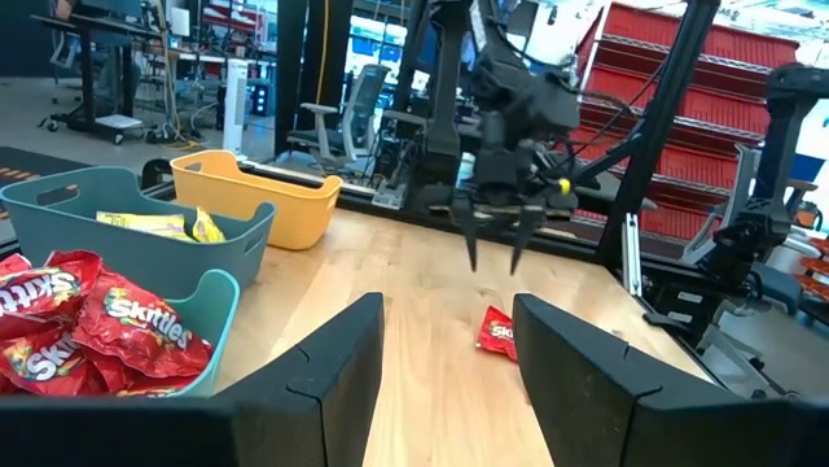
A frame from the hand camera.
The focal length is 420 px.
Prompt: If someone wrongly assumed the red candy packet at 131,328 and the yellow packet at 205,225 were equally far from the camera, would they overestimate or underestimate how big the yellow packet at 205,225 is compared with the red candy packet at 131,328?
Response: Underestimate

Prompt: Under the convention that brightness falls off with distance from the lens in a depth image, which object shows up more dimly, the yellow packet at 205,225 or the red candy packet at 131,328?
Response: The yellow packet

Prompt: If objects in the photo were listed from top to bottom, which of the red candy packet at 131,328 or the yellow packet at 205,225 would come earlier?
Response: The yellow packet

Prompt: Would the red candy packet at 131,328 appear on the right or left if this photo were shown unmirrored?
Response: Left

